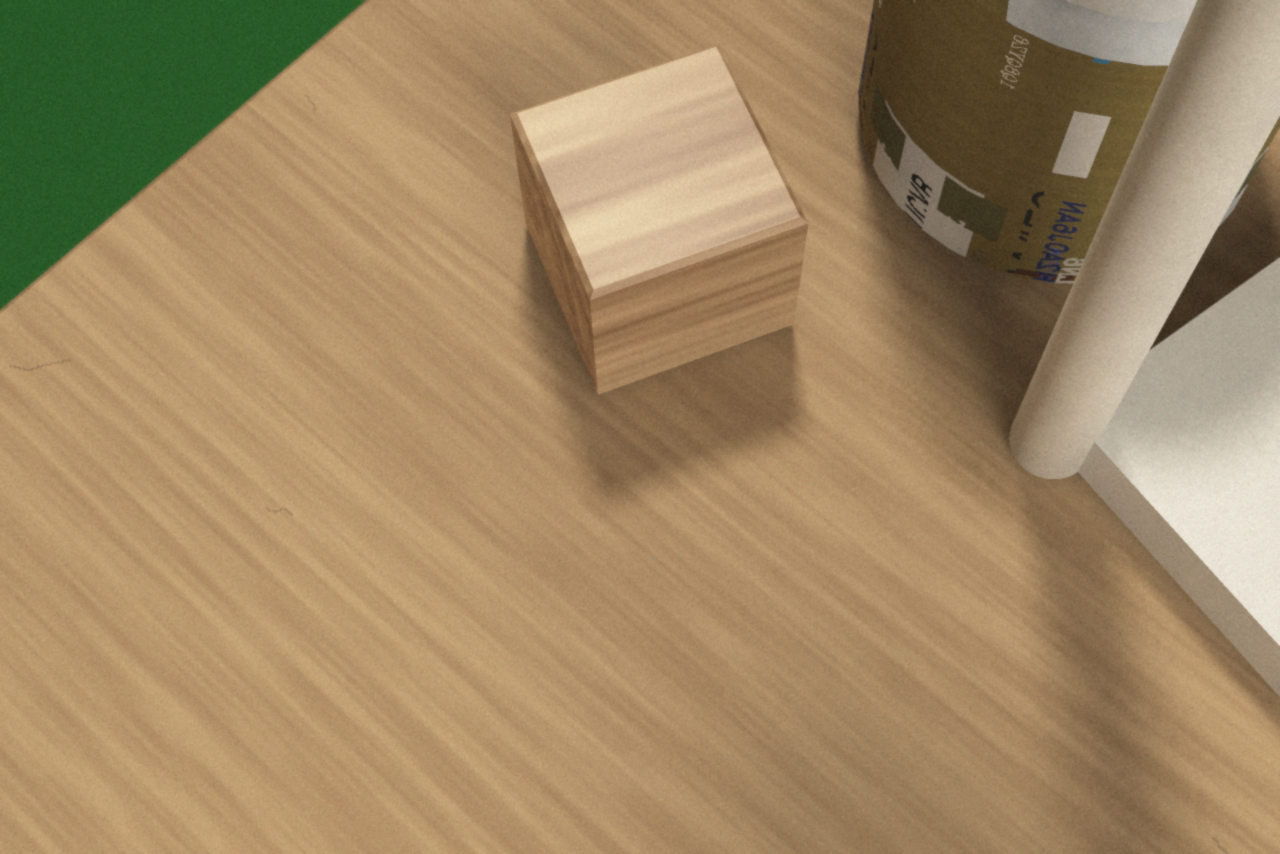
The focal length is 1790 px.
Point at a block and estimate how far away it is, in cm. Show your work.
Position in the image: (660, 217)
Endpoints: (615, 79), (713, 352)
Span in the image = sqrt((713 - 615)**2 + (352 - 79)**2) = 290 px
Physical span ~ 5.7 cm
Depth = focal length * physical span / span in the image = 1790 * 5.7 / 290 = 35.2 cm
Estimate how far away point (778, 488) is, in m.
0.344
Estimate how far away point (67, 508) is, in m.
0.344
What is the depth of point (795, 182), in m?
0.372
